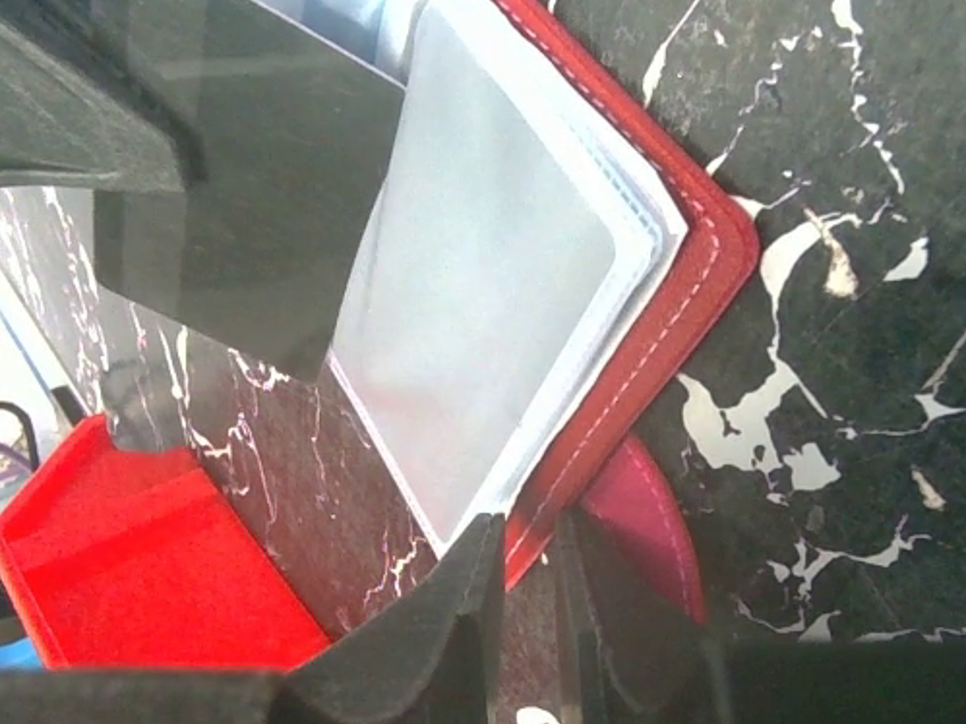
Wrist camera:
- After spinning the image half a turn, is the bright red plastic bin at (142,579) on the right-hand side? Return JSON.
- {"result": "yes"}
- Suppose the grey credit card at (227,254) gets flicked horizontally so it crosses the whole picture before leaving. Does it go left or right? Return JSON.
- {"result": "right"}
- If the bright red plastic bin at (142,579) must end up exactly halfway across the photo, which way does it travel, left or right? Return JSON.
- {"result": "right"}
